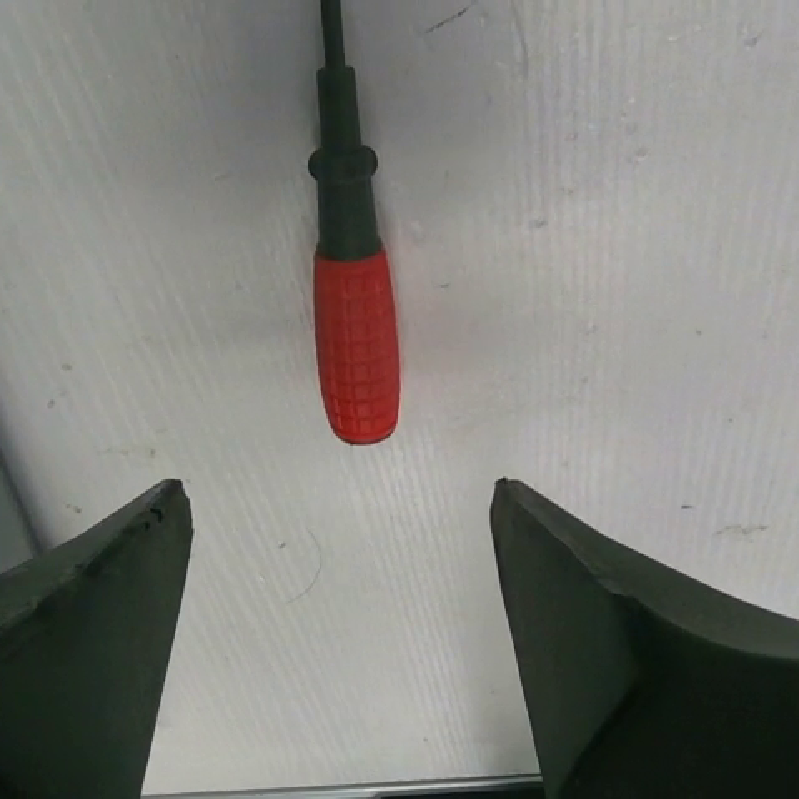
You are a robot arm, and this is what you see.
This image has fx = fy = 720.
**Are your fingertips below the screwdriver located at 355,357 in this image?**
Yes.

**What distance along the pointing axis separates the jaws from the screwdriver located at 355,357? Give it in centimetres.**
5.3 cm.

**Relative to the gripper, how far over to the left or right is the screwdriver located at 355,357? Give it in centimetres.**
Right 0.3 cm.

